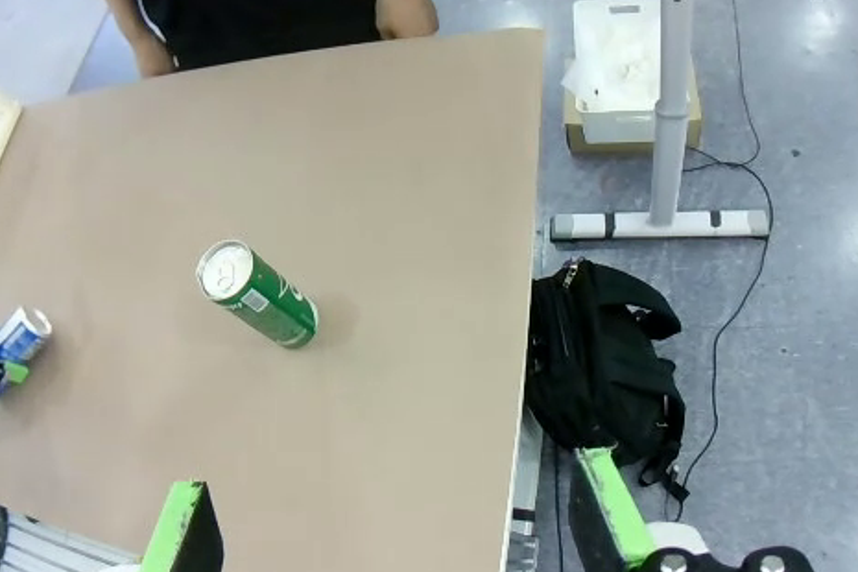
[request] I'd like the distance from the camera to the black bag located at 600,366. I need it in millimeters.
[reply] 1044 mm
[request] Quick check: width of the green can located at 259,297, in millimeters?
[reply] 50 mm
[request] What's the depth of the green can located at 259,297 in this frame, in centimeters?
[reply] 52.7 cm
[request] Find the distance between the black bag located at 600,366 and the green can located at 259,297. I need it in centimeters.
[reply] 69.4 cm
